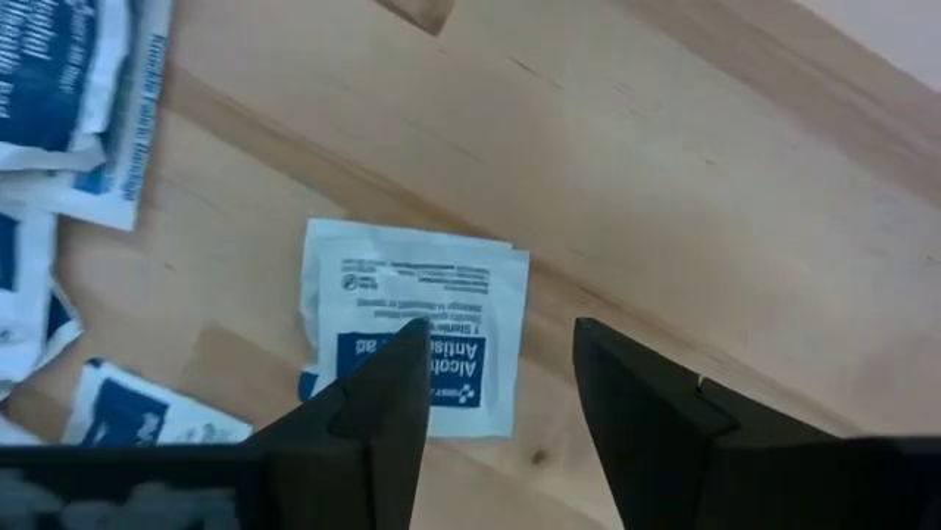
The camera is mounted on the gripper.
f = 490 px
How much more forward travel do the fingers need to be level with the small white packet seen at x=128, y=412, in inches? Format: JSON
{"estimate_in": 0.4}
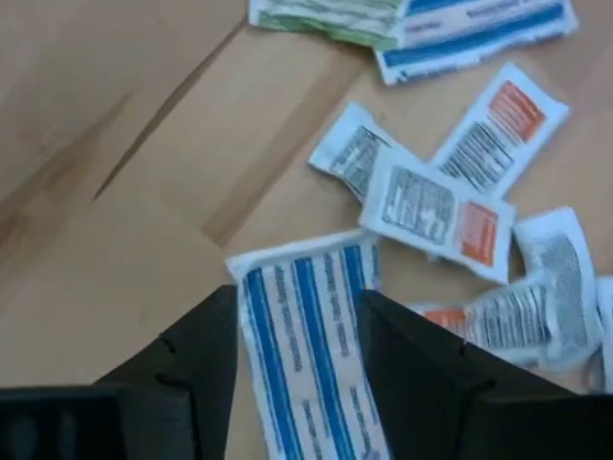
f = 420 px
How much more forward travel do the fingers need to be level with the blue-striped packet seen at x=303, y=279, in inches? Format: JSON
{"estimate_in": 1.3}
